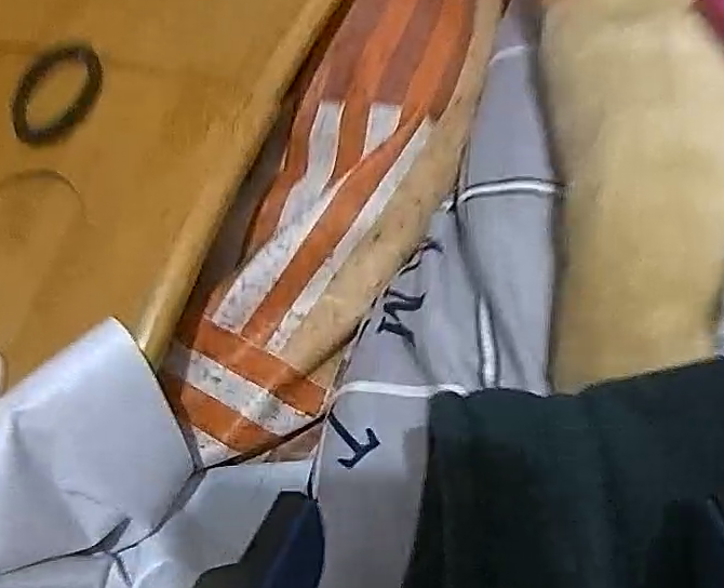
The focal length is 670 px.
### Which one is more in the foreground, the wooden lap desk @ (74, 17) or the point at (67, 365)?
The point at (67, 365).

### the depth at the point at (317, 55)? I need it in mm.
259 millimeters.

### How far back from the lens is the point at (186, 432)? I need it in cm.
22.6 centimeters.

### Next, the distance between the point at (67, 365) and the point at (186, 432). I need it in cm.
6.8 centimeters.

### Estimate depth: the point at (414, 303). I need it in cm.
21.8 centimeters.

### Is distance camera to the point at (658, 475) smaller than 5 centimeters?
Nope.

